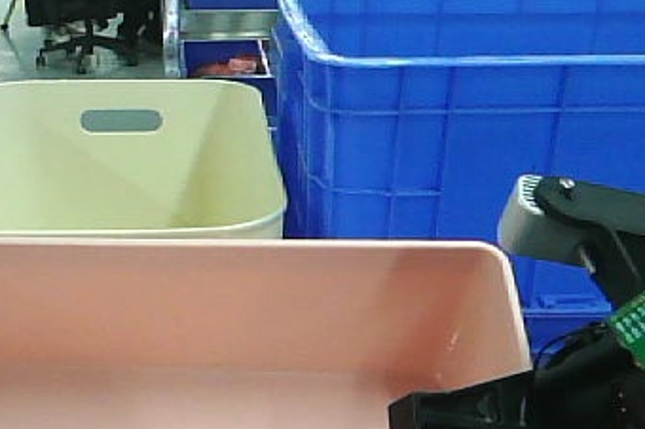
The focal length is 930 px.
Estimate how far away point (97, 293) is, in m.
0.457
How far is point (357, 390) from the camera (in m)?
0.500
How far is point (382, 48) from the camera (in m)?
0.820
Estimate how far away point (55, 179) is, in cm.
88.5
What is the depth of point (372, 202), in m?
0.564
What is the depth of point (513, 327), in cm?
41.1
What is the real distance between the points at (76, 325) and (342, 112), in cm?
19.9
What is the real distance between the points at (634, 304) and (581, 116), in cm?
29.3
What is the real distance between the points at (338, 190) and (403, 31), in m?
0.317
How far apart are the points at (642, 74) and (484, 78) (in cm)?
9.0
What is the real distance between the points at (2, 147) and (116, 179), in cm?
10.9
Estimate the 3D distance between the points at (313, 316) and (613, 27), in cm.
51.9
